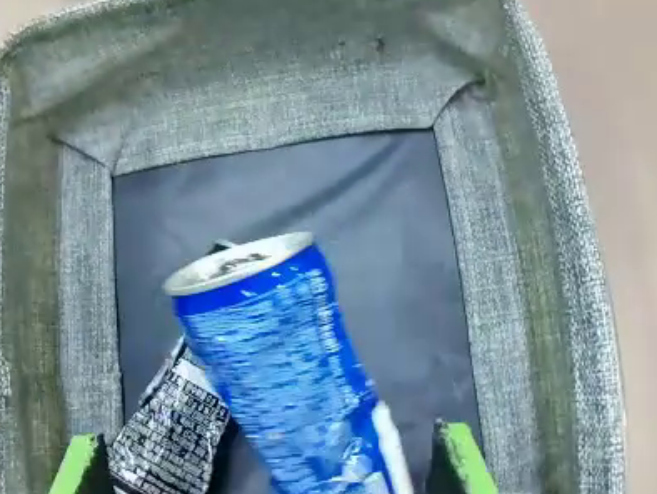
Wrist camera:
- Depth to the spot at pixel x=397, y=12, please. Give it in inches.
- Looks like 9.9 inches.
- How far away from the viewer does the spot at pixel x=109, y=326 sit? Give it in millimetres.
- Depth: 265 millimetres.
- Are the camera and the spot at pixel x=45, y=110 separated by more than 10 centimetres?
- yep
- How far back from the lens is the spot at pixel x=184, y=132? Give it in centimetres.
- Roughly 28.4 centimetres from the viewpoint.
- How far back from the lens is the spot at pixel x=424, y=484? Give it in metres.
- 0.243 metres or so.
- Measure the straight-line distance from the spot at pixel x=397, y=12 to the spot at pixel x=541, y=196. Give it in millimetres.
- About 101 millimetres apart.
